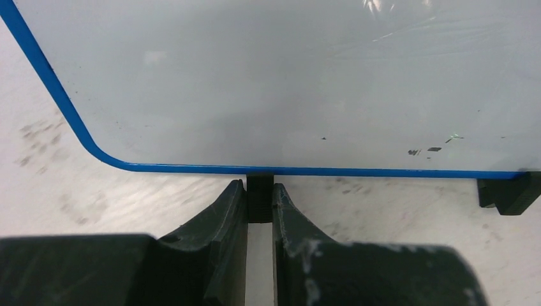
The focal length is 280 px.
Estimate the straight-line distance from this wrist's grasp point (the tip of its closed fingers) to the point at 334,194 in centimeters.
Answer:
4.9

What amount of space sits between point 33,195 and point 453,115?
219 millimetres

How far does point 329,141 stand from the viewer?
12.8cm

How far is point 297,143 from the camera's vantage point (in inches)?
5.06

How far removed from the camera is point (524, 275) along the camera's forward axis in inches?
6.81

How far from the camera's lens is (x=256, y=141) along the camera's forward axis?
126mm

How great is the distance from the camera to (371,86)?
10.7 cm

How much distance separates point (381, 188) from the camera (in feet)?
0.563

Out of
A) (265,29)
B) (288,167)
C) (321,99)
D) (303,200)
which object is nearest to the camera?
(265,29)

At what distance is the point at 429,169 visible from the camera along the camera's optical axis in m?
0.148

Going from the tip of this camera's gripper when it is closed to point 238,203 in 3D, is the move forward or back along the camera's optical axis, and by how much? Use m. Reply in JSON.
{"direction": "back", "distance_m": 0.039}

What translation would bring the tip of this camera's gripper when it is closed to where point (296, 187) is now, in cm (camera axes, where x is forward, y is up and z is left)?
(1.7, -0.2, -2.2)

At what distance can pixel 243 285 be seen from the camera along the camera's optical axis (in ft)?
0.381

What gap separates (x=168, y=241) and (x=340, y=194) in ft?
0.398

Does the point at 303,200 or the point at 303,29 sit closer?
the point at 303,29

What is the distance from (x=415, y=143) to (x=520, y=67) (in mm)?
47

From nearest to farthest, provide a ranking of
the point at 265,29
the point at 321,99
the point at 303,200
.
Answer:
1. the point at 265,29
2. the point at 321,99
3. the point at 303,200

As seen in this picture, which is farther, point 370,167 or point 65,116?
point 370,167

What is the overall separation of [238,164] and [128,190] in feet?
0.231

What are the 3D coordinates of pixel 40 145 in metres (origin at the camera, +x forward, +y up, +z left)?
(0.156, 0.007, 0.131)

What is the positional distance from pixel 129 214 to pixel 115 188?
0.057 ft

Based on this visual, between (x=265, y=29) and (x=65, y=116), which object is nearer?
(x=265, y=29)

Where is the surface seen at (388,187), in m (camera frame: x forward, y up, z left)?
(0.172, -0.019, -0.075)

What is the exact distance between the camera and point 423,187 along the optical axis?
0.174m

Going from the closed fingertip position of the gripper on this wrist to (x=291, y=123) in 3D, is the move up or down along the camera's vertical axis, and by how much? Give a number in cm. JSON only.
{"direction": "up", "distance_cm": 3.1}

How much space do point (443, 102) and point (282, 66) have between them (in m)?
0.071

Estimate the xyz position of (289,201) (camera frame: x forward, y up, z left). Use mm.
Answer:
(112, -18, -8)
